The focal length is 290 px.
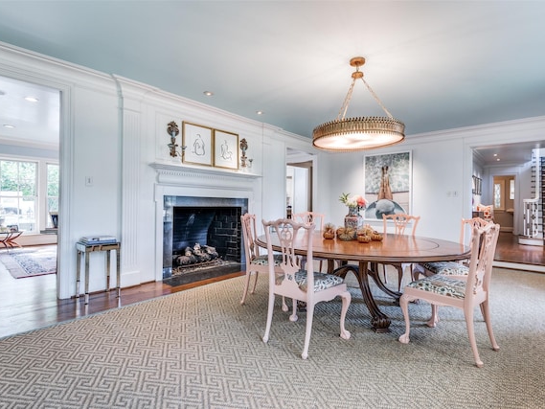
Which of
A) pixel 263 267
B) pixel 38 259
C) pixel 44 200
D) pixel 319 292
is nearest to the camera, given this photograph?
pixel 319 292

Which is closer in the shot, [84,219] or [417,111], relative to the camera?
[84,219]

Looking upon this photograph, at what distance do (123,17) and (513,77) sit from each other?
12.6 feet

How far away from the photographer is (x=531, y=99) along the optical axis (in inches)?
145

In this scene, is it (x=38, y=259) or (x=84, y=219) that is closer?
(x=84, y=219)

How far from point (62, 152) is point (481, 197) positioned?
432 inches

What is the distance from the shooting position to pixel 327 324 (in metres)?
2.52

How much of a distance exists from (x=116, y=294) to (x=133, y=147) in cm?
171

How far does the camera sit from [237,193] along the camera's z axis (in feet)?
15.7

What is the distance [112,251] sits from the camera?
3.41 m

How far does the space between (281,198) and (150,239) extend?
2537 millimetres

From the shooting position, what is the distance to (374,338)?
2.25 metres

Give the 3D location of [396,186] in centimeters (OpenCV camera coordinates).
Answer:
(254, -37, 585)

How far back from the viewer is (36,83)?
292cm

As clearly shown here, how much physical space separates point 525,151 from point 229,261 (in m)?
7.88

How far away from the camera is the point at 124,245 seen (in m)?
3.47

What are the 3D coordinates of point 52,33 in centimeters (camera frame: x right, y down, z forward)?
(-187, -146, 248)

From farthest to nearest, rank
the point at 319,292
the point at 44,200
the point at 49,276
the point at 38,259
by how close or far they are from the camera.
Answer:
the point at 44,200, the point at 38,259, the point at 49,276, the point at 319,292

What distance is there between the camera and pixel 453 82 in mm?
3231

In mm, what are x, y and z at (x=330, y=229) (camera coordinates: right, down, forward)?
(629, 268, 3070)

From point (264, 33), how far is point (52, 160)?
697 centimetres

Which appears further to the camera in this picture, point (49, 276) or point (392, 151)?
point (392, 151)

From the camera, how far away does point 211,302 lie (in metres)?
3.04
